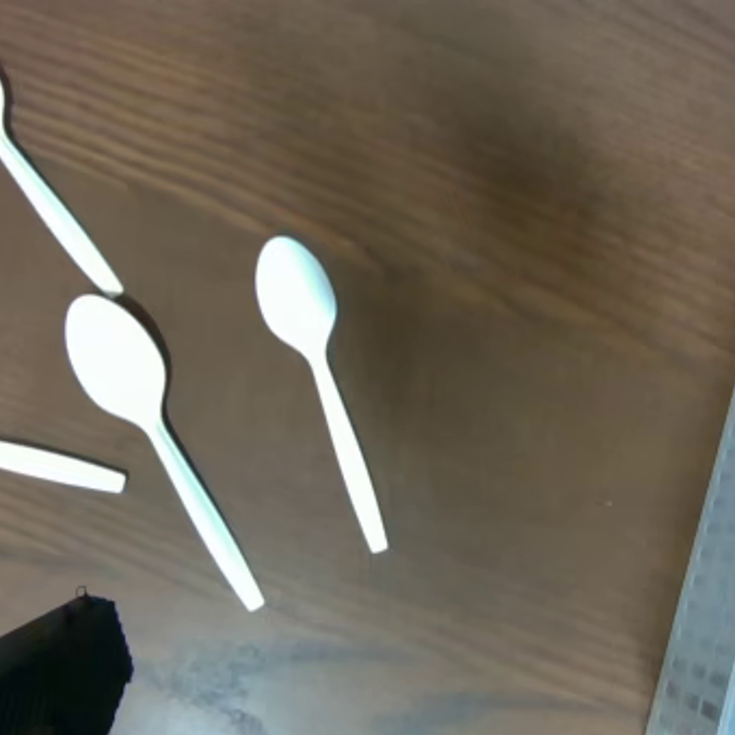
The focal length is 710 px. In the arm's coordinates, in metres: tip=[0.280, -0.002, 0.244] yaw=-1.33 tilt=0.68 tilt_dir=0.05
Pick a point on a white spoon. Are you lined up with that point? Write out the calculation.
White spoon: pixel (297, 301)
Spot straight below the gripper: (359, 563)
Gap right in the image ≈ -0.036 m
Gap up in the image ≈ 0.129 m
Image right, in the arm's axes = (cos(yaw), sin(yaw)) = (cos(-1.33), sin(-1.33)) = (0.238, -0.971)
Image up, in the arm's axes = (-sin(yaw), cos(yaw)) = (0.971, 0.238)
Move = gap right * image right + gap up * image up = -0.036 * (0.238, -0.971) + 0.129 * (0.971, 0.238) = (0.117, 0.066) m
New position = tip + move = (0.280, -0.002) + (0.117, 0.066) = (0.397, 0.064) m
Length of the move = sqrt(0.117^2 + 0.066^2) = 0.134 m
Lined up (within 0.02 m)? 0.134 >= 0.02, so no
